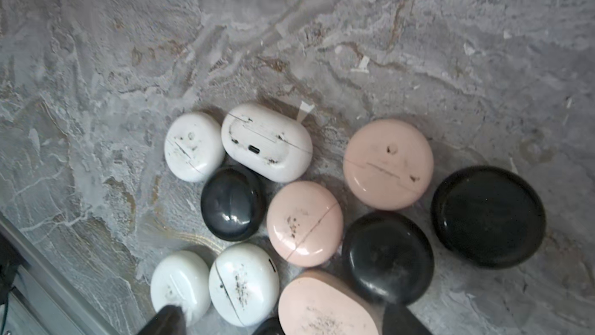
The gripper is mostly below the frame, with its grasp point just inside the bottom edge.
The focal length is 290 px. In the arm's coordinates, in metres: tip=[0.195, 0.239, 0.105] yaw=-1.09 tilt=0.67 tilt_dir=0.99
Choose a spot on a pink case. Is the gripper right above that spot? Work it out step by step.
Pink case: at (304, 221)
Where the gripper would land: (338, 260)
Gap right in the picture: about -0.019 m
Gap up in the picture: about 0.022 m
Picture right, in the arm's axes = (cos(yaw), sin(yaw)) = (cos(-1.09), sin(-1.09)) = (0.462, -0.887)
Picture up, in the arm's axes = (-sin(yaw), cos(yaw)) = (0.887, 0.462)
Move = gap right * picture right + gap up * picture up = -0.019 * (0.462, -0.887) + 0.022 * (0.887, 0.462) = (0.011, 0.027) m
New position = tip + move = (0.195, 0.239) + (0.011, 0.027) = (0.206, 0.266) m
Length of the move = sqrt(0.011^2 + 0.027^2) = 0.029 m
Lined up (within 0.02 m)? 0.029 >= 0.02, so no
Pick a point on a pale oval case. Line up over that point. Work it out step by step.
Pale oval case: at (267, 141)
Where the gripper would land: (338, 260)
Gap right in the picture: about -0.042 m
Gap up in the picture: about 0.068 m
Picture right, in the arm's axes = (cos(yaw), sin(yaw)) = (cos(-1.09), sin(-1.09)) = (0.462, -0.887)
Picture up, in the arm's axes = (-sin(yaw), cos(yaw)) = (0.887, 0.462)
Move = gap right * picture right + gap up * picture up = -0.042 * (0.462, -0.887) + 0.068 * (0.887, 0.462) = (0.041, 0.069) m
New position = tip + move = (0.195, 0.239) + (0.041, 0.069) = (0.236, 0.308) m
Length of the move = sqrt(0.041^2 + 0.069^2) = 0.080 m
Already lined up (within 0.02 m)? 0.080 >= 0.02, so no
